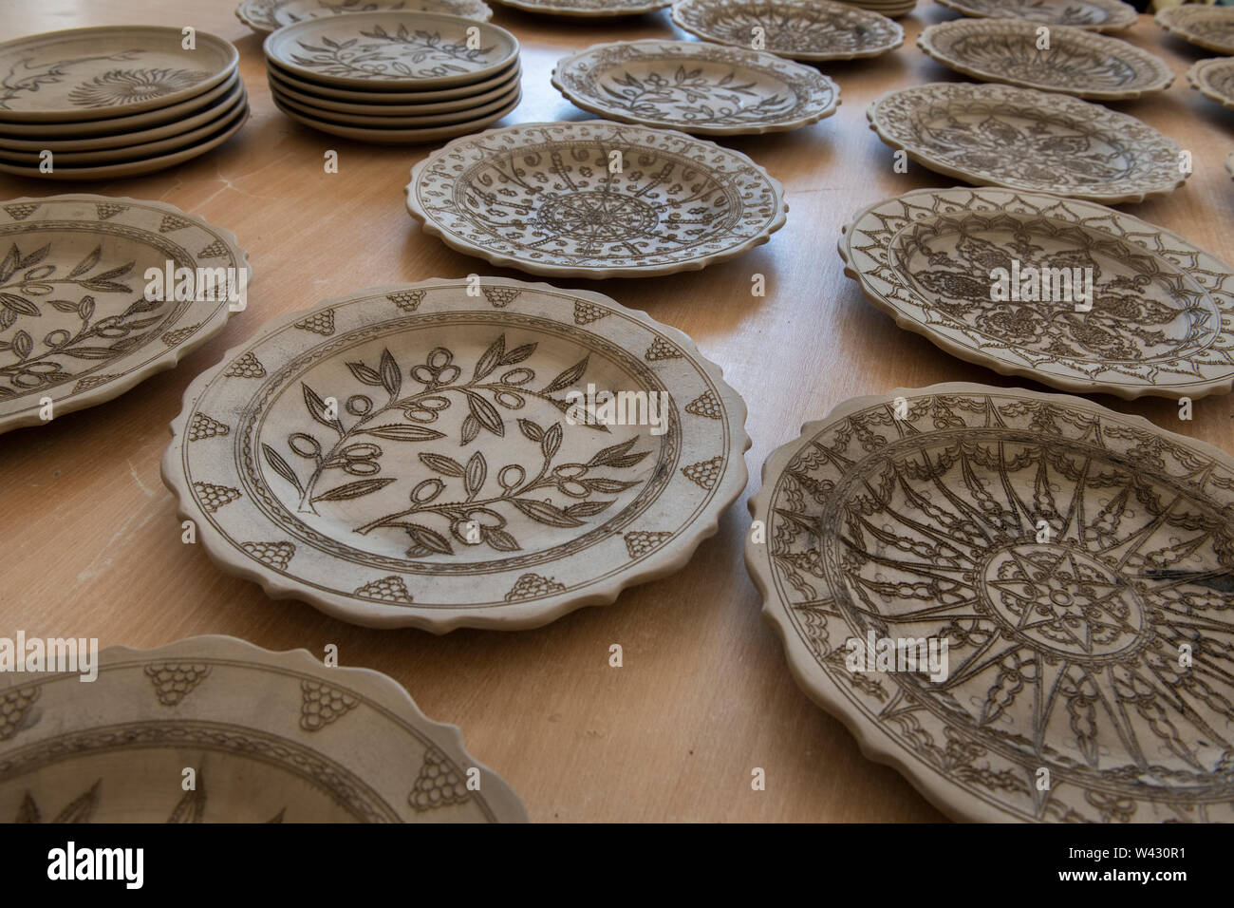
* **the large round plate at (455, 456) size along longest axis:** 29 cm
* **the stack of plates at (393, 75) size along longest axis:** 20 cm
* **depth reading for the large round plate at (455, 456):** 56 cm
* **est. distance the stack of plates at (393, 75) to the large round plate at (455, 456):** 48 cm
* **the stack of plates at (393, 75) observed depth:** 91 cm
